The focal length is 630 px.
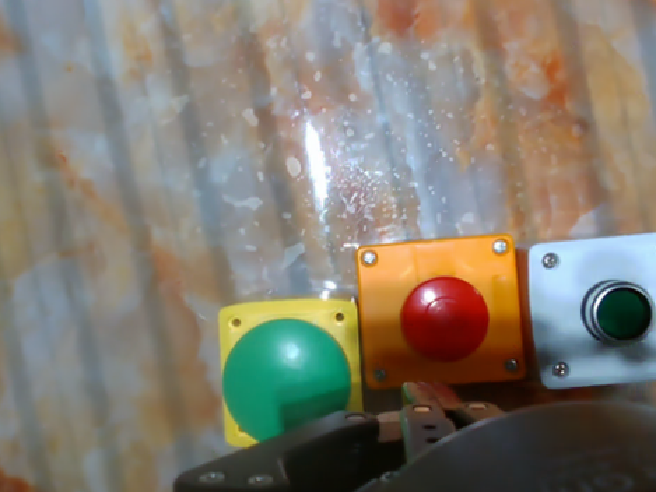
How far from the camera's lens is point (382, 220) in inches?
14.88

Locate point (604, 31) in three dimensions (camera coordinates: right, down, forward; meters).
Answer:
(0.161, -0.125, 0.372)

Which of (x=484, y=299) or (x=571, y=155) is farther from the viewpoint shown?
(x=571, y=155)

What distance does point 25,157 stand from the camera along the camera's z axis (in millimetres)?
384

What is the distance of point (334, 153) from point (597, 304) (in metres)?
0.169

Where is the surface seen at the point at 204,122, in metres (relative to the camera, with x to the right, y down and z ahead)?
(-0.074, -0.074, 0.380)

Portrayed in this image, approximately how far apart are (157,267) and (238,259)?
0.163 feet

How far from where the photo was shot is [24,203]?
0.384 metres

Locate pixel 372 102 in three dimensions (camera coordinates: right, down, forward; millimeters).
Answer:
(27, -85, 377)

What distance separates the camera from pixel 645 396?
0.375m

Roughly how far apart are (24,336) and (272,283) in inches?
6.10

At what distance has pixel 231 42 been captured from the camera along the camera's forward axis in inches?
14.94

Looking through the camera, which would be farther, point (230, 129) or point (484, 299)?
point (230, 129)

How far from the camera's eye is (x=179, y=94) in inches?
14.99

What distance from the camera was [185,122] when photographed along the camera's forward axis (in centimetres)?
38.1

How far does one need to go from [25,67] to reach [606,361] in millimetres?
363

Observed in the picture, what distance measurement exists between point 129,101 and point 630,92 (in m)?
0.296

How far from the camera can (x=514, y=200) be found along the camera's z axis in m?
0.375

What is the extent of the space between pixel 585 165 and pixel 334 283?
162 mm

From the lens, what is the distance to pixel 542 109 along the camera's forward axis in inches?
14.72

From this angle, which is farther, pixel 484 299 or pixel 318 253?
pixel 318 253
